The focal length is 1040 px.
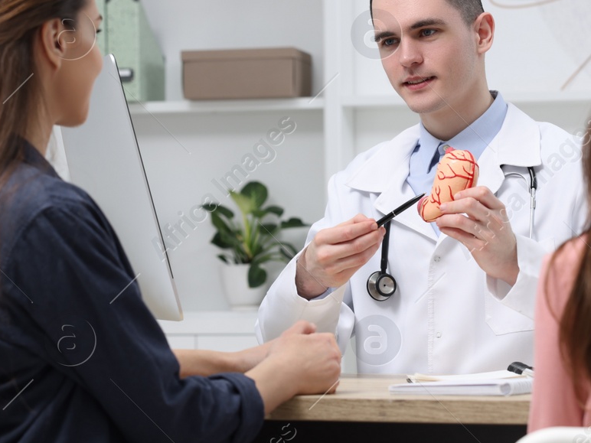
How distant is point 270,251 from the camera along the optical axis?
371cm

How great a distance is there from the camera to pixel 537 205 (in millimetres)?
2264

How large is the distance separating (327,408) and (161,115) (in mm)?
2564

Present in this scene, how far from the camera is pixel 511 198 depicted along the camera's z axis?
2.27 meters

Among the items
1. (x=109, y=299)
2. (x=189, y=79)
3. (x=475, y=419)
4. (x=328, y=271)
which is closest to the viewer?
(x=109, y=299)

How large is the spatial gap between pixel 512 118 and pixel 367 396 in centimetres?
108

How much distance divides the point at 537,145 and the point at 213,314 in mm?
1630

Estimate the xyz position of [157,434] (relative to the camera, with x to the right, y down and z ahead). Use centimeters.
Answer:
(-17, 26, 124)

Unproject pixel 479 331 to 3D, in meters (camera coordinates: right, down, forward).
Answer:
(0.38, 0.23, 2.22)

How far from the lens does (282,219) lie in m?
3.82

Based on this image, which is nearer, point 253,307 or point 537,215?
point 537,215

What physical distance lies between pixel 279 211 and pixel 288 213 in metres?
0.14

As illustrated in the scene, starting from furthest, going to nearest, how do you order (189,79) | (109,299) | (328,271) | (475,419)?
(189,79)
(328,271)
(475,419)
(109,299)

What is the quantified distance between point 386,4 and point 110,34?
1.54 metres

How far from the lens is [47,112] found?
4.40 feet

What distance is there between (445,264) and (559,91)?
147 cm

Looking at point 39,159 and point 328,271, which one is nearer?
point 39,159

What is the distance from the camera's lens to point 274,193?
386cm

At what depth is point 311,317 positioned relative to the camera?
2.12 metres

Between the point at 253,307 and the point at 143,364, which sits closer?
the point at 143,364

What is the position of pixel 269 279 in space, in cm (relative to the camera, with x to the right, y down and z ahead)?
(-9, 21, 369)

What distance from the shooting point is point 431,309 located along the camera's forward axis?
225 centimetres

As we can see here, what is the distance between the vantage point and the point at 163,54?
3903 mm
